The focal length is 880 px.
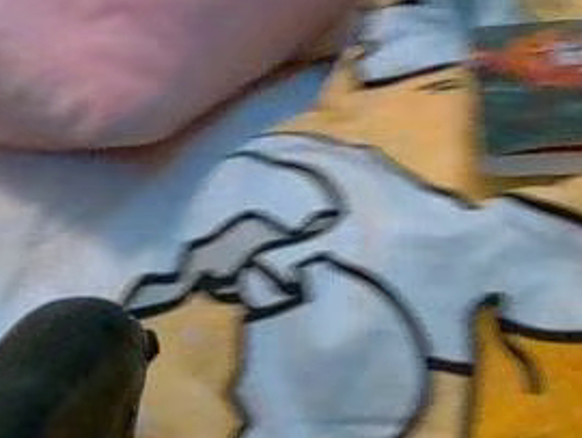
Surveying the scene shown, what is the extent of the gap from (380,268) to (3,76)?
20.2 centimetres

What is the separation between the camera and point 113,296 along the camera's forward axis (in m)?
0.428

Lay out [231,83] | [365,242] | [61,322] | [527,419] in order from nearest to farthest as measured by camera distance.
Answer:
[61,322]
[527,419]
[365,242]
[231,83]

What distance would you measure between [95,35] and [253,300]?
0.153m

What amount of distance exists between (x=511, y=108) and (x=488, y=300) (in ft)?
0.425

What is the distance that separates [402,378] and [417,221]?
0.260ft

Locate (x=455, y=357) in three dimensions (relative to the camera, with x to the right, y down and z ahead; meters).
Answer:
(0.071, 0.060, 0.373)

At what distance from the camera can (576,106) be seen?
457 mm

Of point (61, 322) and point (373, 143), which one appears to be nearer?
point (61, 322)

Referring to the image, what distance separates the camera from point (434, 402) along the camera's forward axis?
14.51 inches

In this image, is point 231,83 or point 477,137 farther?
point 231,83

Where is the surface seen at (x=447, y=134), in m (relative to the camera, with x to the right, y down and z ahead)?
(0.083, -0.044, 0.465)

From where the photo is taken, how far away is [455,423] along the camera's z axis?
0.363 metres

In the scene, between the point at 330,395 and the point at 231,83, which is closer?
the point at 330,395

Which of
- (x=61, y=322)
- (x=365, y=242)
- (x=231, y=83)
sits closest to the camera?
(x=61, y=322)

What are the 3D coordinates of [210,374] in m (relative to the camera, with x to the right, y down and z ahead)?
(-0.035, 0.069, 0.393)

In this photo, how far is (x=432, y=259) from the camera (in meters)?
0.396

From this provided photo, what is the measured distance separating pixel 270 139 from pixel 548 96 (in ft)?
0.505

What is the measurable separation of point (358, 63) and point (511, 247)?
0.198 m

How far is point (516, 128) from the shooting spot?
442 mm

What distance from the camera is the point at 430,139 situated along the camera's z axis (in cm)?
46.5

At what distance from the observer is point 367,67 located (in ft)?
1.773

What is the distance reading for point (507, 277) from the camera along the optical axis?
38.4cm
